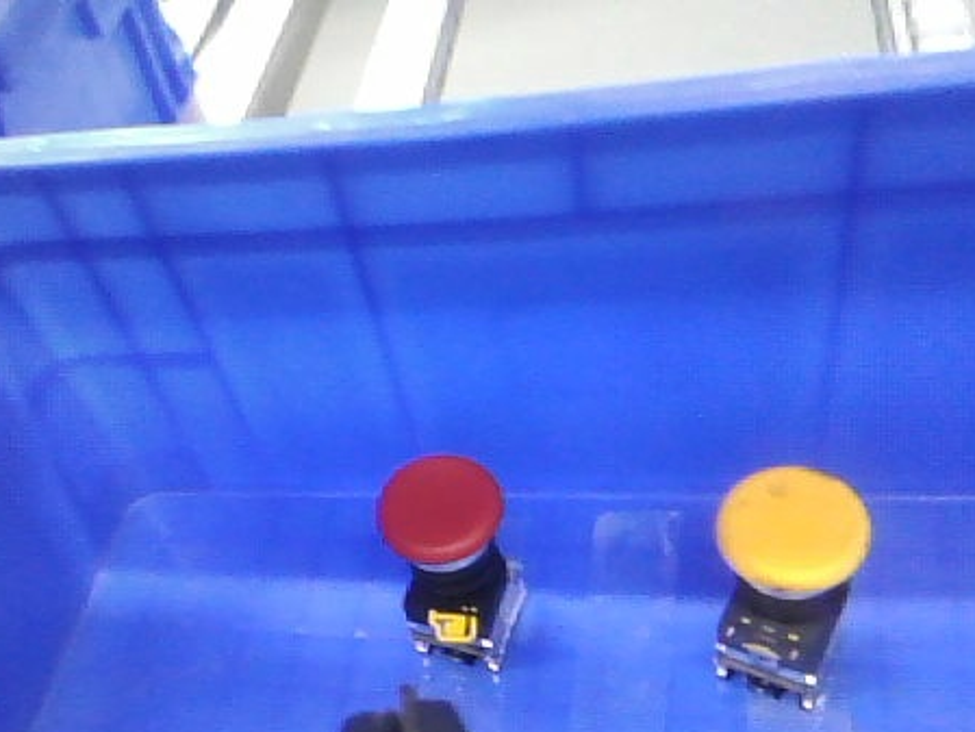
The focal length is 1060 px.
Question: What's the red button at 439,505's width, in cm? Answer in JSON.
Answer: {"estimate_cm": 3.6}

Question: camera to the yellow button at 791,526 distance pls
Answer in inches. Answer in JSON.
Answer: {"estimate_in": 10.7}

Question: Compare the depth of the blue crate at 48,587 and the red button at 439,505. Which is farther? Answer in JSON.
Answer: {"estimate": "blue crate"}

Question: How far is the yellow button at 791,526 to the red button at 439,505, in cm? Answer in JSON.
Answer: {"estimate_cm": 9.4}

